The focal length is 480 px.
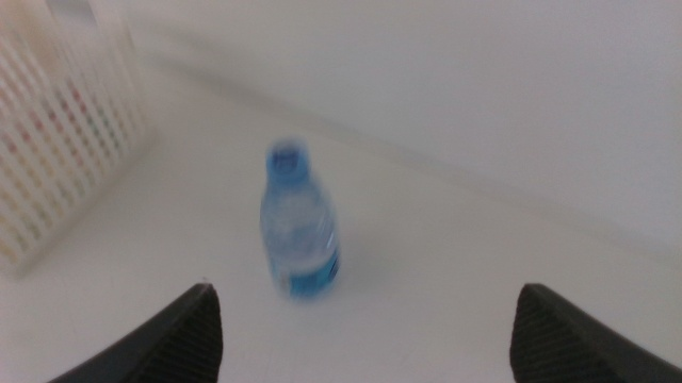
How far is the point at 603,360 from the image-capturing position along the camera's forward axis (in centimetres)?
8.1

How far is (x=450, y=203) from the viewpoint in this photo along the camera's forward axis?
55.6 centimetres

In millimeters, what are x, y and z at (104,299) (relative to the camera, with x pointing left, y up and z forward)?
(234, -107, 481)

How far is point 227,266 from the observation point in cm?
50.6

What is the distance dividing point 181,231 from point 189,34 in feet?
0.847

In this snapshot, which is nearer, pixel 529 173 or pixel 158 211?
pixel 529 173

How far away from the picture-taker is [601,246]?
0.512 metres

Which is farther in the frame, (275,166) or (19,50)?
(19,50)

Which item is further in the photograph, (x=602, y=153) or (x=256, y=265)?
(x=256, y=265)

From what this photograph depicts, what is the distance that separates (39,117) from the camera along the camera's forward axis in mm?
433

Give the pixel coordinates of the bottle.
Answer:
[301,234]

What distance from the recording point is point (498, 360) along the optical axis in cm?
43.7

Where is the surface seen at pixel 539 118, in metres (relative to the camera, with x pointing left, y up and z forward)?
(-0.182, 0.067, 0.443)

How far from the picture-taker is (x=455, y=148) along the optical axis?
522 millimetres

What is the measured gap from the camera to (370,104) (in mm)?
541

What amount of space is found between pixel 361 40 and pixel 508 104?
15.6 centimetres

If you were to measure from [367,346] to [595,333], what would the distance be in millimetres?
378

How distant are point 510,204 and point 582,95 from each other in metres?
0.167
